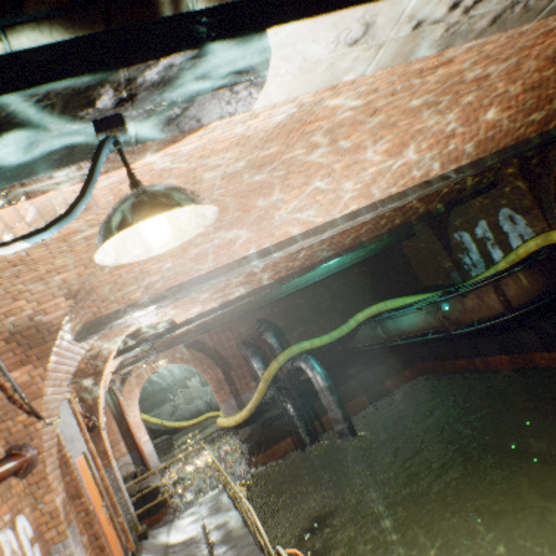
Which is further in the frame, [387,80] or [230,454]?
[230,454]

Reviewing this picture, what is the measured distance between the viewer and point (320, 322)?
73.9ft

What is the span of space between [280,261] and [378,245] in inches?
323

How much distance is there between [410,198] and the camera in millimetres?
7862

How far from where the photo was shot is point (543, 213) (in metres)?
14.5

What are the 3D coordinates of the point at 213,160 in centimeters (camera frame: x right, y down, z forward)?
(-52, -95, 381)

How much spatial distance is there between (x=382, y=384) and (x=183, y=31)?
1991 cm

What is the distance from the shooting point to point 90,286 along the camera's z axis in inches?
204

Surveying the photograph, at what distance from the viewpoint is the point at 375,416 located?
19.8 meters

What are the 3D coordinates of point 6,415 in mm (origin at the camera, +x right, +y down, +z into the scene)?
(-3039, 1536, 5352)

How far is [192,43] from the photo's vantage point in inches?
64.4

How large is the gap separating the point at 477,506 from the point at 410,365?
6039 millimetres

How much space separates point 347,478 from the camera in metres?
19.0

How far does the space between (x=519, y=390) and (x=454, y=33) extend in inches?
617

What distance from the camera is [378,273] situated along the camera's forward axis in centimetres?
2377

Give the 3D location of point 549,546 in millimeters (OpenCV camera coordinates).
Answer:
(7386, 7290, 12849)

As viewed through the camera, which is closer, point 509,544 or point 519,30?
point 519,30

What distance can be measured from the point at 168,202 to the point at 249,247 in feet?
16.3

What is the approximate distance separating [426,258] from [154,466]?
576 inches

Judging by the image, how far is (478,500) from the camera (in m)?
16.5

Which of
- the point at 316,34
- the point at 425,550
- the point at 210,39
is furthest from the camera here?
the point at 425,550

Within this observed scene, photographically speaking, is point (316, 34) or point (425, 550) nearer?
point (316, 34)

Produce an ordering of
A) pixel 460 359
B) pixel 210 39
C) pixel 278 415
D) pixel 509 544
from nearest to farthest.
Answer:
pixel 210 39 < pixel 509 544 < pixel 460 359 < pixel 278 415
